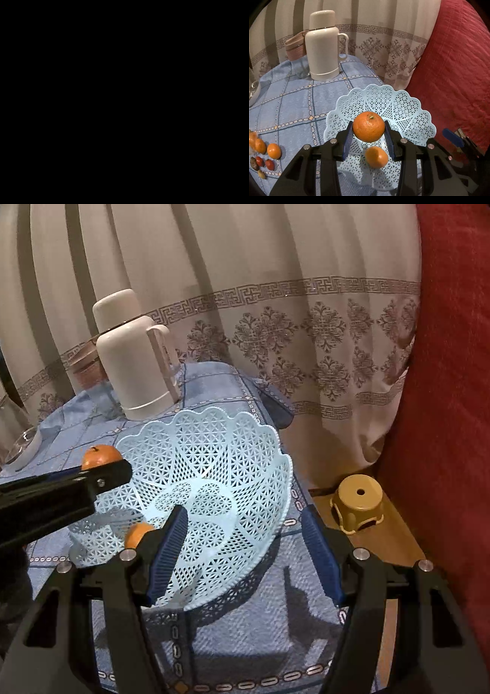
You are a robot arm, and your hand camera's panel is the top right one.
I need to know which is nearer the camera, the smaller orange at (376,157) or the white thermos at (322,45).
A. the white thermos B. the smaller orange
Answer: B. the smaller orange
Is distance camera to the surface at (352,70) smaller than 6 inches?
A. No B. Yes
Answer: A. No
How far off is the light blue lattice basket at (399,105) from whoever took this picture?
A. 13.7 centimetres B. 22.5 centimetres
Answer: B. 22.5 centimetres
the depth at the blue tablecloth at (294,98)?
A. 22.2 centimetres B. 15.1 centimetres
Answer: A. 22.2 centimetres
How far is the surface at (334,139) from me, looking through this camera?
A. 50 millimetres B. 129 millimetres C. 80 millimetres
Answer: C. 80 millimetres
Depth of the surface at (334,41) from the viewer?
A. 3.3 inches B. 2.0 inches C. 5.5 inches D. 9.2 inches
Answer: D. 9.2 inches
